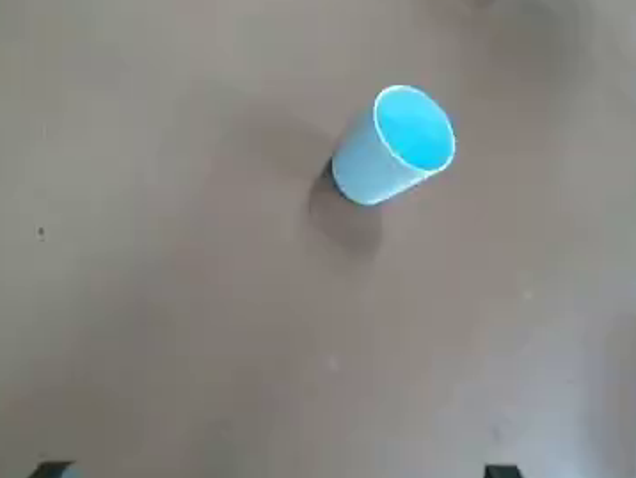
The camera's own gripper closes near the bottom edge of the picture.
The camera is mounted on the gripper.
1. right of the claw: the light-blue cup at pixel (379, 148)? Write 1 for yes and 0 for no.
1
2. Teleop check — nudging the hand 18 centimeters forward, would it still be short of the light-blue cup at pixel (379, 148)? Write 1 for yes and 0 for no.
1
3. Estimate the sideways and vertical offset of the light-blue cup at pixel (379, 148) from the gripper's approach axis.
4.5 centimeters to the right; 8.1 centimeters up
